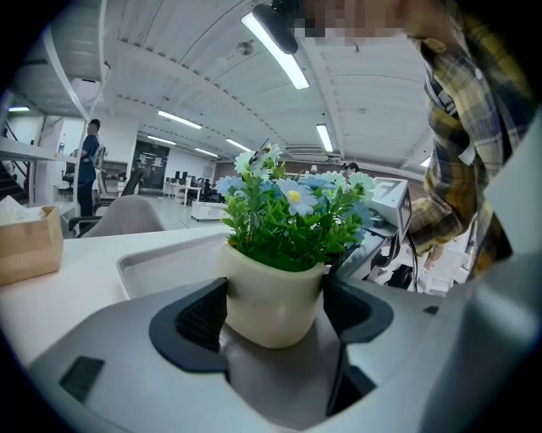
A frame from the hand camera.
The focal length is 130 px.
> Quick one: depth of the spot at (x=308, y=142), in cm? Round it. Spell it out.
three hundred sixty-four centimetres
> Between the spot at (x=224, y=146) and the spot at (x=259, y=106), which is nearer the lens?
the spot at (x=259, y=106)
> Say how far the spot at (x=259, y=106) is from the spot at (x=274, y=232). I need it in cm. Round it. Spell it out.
three hundred thirty-one centimetres
